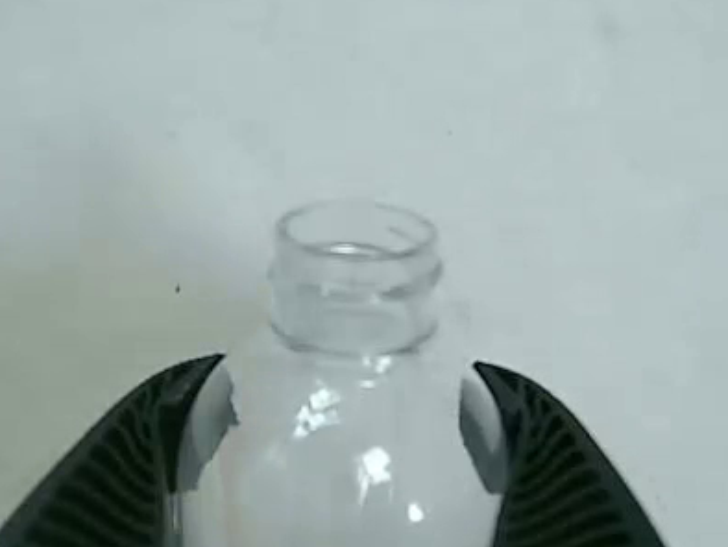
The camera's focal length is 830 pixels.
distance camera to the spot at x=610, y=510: 0.095 metres
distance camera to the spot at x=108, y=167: 0.141 metres
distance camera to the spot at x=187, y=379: 0.123 metres
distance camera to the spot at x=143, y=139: 0.142 metres
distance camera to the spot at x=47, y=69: 0.137 metres
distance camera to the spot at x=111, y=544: 0.091 metres
